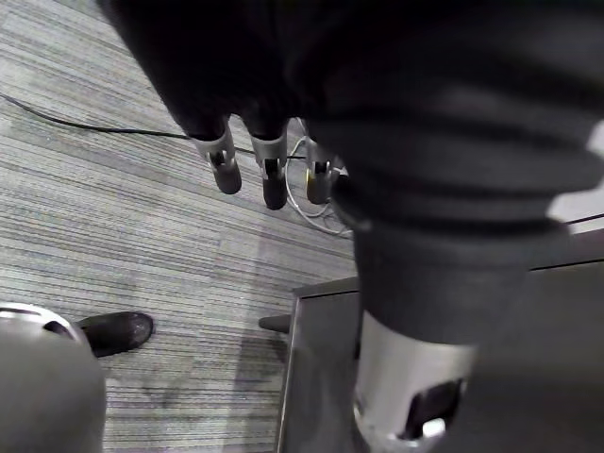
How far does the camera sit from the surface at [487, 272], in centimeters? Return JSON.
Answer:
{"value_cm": 6.4}
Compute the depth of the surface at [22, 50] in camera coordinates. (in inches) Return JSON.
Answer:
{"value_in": 19.3}
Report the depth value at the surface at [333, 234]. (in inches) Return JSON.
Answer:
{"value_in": 28.3}
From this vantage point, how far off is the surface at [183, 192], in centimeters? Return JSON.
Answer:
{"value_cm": 57.5}
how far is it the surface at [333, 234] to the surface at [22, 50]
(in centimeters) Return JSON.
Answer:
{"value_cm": 69.3}
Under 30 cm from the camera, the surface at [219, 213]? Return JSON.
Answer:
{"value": false}
